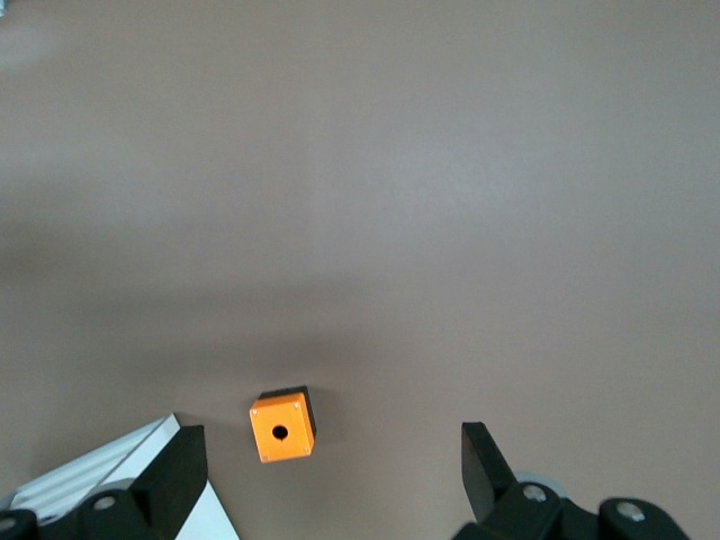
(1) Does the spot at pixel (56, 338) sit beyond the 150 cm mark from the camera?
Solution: Nope
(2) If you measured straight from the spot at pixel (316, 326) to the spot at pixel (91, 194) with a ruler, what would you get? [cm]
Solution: 38.2 cm or so.
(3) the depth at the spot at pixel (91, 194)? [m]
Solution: Approximately 0.631 m.
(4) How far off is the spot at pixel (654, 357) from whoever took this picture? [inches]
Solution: 24.5 in.
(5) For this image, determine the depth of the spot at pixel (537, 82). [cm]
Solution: The camera is 58.3 cm from the spot at pixel (537, 82).
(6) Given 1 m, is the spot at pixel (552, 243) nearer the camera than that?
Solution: Yep
